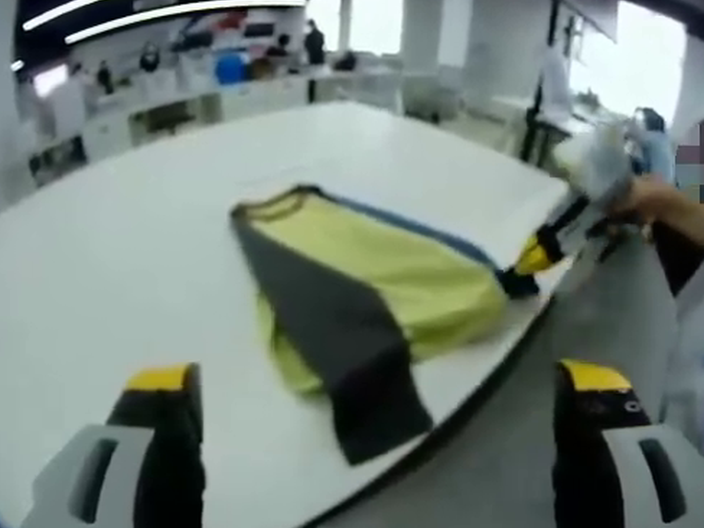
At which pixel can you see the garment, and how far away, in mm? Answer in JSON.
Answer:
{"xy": [381, 277], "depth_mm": 383}

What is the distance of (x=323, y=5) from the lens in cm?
471.7

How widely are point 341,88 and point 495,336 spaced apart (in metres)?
2.53

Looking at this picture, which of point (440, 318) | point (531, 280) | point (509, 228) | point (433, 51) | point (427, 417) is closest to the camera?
point (427, 417)

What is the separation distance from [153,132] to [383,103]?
7.711 feet

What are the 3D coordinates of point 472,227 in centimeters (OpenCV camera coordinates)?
(21.1, -6.3, 50.7)

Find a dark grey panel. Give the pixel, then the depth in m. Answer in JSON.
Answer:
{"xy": [336, 333], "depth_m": 0.297}

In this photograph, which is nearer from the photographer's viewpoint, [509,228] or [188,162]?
[509,228]

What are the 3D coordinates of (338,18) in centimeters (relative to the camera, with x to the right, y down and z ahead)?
(-39.1, -497.2, 478.3)

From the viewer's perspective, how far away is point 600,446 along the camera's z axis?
0.05 meters

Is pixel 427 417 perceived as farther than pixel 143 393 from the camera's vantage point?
Yes

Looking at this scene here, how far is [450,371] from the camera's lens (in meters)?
0.30

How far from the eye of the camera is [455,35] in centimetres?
336.4

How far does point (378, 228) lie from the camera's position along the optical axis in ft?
1.47

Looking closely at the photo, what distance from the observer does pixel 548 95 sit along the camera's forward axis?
2.441ft

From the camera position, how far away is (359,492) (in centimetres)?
20.7

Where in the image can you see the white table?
(77, 276)

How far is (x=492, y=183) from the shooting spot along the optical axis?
657 millimetres

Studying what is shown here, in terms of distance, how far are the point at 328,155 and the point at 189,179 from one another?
35.3cm

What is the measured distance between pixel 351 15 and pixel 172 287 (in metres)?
6.57
